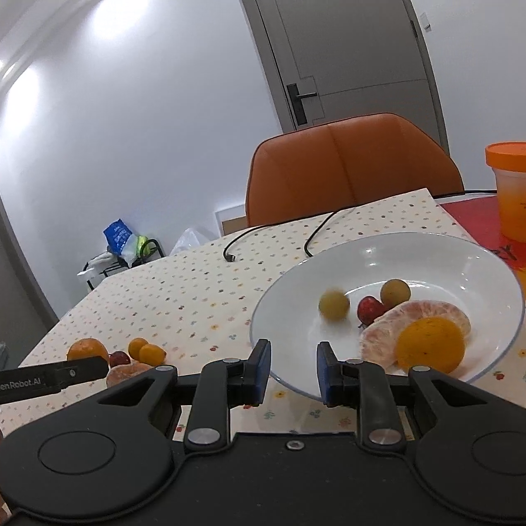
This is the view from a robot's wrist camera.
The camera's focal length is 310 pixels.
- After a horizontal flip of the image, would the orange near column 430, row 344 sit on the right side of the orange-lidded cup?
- yes
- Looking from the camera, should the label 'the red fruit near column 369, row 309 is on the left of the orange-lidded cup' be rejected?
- no
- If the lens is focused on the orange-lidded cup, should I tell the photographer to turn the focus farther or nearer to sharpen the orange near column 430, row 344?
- nearer
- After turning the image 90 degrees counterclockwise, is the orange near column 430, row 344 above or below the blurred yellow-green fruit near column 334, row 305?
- above
